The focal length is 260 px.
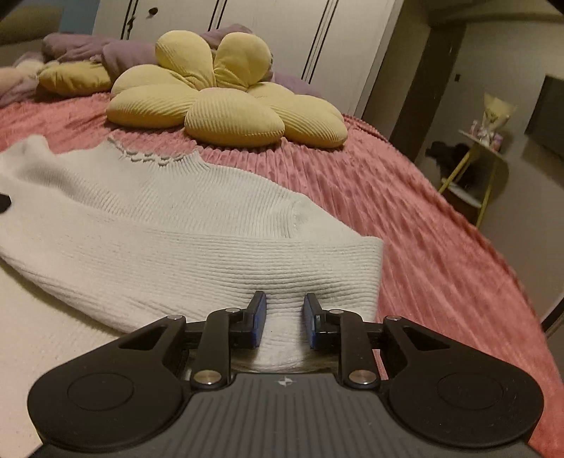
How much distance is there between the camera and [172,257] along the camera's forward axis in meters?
0.157

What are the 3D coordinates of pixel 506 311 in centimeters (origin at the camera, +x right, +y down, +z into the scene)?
(23.6, 7.8, 19.9)

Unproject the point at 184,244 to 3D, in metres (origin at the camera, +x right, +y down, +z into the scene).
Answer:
(-0.068, 0.004, 0.169)

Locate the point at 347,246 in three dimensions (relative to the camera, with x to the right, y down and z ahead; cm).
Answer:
(4.3, 0.6, 18.2)

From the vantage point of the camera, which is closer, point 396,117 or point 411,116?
point 411,116

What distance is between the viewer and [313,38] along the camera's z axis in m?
1.525

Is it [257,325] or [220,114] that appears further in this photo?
[220,114]

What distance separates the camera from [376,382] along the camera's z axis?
54 mm

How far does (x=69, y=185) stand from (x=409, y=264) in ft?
1.028

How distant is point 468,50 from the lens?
173.5 centimetres

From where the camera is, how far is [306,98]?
0.520m

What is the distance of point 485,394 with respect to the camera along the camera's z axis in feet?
0.130

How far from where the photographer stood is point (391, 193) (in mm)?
338

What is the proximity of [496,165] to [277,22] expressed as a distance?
1.890m

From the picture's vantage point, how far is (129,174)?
0.738ft

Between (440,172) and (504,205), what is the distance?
601 mm

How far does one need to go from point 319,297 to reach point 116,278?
0.391 ft

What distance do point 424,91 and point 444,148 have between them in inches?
59.97

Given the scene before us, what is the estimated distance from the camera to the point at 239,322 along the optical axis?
9.4 cm

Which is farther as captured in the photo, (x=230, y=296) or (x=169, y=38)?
(x=169, y=38)

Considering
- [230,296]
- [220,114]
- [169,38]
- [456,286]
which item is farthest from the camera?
[169,38]

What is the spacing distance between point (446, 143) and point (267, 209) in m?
2.652

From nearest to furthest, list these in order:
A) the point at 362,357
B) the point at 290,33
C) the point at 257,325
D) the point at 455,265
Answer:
1. the point at 362,357
2. the point at 257,325
3. the point at 455,265
4. the point at 290,33
